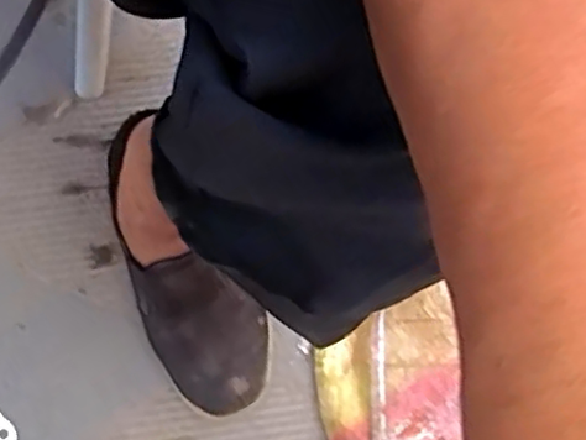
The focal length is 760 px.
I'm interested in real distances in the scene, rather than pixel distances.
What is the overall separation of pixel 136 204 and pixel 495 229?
0.469 metres

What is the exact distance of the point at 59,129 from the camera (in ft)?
2.132

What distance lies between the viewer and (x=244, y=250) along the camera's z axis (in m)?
0.434

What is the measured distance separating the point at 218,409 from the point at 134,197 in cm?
18.0

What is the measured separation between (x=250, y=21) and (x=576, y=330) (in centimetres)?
18.3

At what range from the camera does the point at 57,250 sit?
0.619 m

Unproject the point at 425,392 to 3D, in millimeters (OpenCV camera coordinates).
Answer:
(95, 130, 591)

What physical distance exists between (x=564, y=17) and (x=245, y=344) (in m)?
0.505

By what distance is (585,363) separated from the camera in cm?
9.3

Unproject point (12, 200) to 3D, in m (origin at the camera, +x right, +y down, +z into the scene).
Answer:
(-0.240, -0.017, 0.622)

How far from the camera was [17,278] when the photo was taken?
60.4 cm

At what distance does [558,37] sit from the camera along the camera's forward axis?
11.6 cm

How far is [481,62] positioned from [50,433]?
0.546 metres

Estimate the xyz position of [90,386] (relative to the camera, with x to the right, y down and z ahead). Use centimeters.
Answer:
(-16.6, 13.7, 59.9)

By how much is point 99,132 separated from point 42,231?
103mm

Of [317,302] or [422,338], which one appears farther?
[422,338]

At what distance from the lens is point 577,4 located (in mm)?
117

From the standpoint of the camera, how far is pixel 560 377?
9.4 centimetres

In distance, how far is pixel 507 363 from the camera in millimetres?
101
